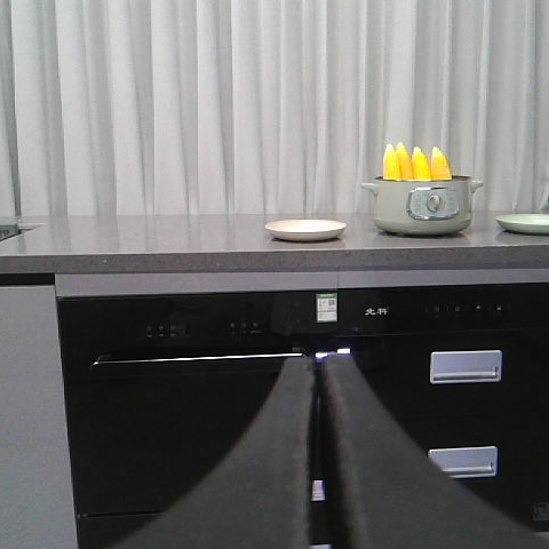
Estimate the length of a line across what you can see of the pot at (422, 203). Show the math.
Real span ≈ 12.1 cm
Edges: (422, 181), (422, 234)
Span in the image = 234 - 181 = 53 px
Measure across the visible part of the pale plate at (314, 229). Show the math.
Real span ≈ 18.0 cm
Edges: (265, 229), (343, 229)
Span in the image = 343 - 265 = 78 px
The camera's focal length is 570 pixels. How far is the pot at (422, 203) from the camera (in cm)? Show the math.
Distance = focal length * real span / span in the image = 570 * 12.1 / 53 = 130.1 cm
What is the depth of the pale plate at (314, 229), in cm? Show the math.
Distance = focal length * real span / span in the image = 570 * 18.0 / 78 = 131.5 cm
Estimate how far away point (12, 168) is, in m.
1.767
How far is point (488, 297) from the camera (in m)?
1.262
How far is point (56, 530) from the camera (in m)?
1.279
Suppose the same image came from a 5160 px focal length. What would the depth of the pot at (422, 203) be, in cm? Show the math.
Distance = focal length * real span / span in the image = 5160 * 12.1 / 53 = 1178.0 cm
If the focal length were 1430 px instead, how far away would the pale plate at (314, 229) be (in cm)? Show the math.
Distance = focal length * real span / span in the image = 1430 * 18.0 / 78 = 330.0 cm
